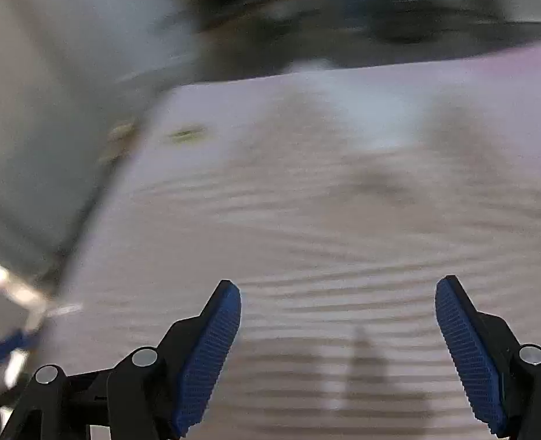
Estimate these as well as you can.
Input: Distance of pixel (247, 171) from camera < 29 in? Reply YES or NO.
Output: YES
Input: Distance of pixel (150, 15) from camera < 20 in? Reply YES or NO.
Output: NO
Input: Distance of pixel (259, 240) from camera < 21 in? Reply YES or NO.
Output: YES
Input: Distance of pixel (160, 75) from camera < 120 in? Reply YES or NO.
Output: YES
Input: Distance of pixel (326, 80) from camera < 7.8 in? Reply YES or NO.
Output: NO
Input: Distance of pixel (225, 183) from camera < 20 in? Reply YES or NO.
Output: YES
